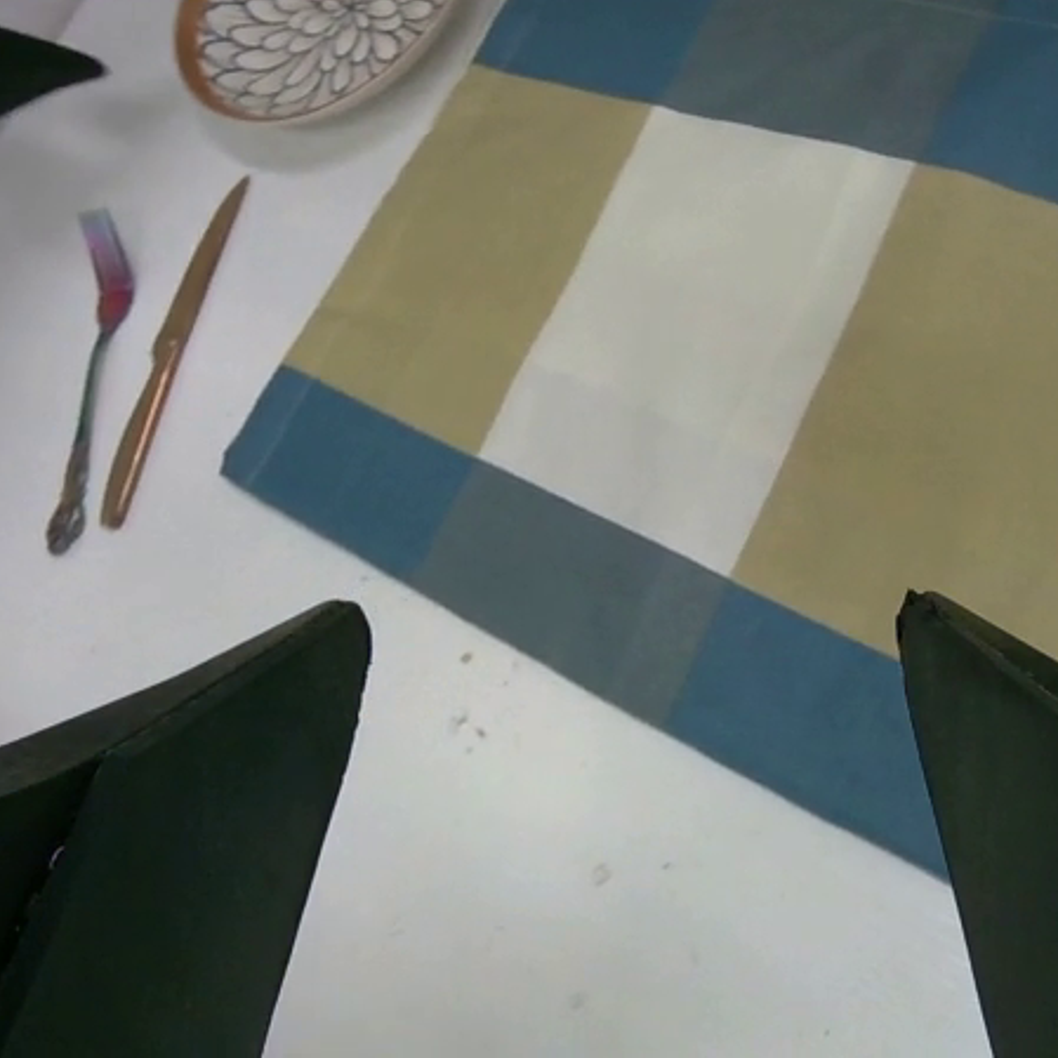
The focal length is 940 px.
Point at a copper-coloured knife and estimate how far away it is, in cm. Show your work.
Pixel: (175, 333)
Opposite edges: (106, 523), (227, 194)
Size in pixels = sqrt((227 - 106)^2 + (523 - 194)^2) = 351 px
Real size ≈ 20.2 cm
Distance = focal length * real size / size in pixels = 940 * 20.2 / 351 = 54.1 cm
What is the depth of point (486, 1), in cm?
52.0
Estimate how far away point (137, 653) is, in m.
0.46
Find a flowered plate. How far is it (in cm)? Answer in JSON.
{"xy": [300, 20], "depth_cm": 56.4}
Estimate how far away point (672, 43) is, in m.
0.47
